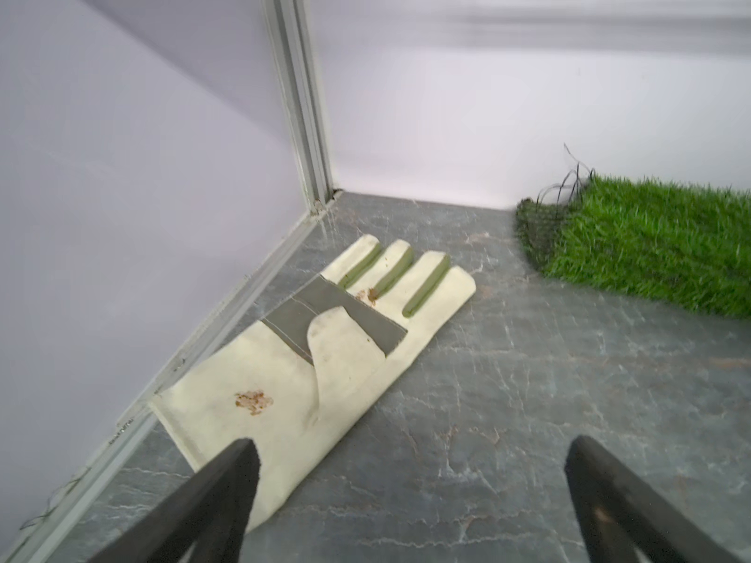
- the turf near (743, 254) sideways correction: 294 mm right.
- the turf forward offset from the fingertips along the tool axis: 191 mm.
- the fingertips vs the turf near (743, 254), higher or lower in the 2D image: Lower.
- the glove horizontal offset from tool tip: 87 mm left.
